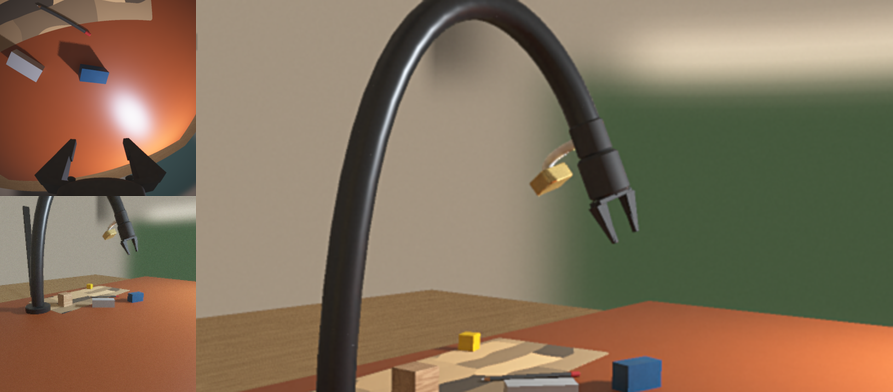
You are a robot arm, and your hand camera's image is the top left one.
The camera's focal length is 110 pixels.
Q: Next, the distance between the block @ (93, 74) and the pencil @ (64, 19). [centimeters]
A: 14 cm.
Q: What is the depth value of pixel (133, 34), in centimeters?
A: 26 cm.
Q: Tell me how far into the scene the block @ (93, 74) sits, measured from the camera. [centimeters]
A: 26 cm.
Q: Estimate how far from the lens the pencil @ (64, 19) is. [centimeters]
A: 20 cm.
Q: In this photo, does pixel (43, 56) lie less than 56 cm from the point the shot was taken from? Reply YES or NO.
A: YES.
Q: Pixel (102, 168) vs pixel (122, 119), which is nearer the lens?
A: Pixel (122, 119).
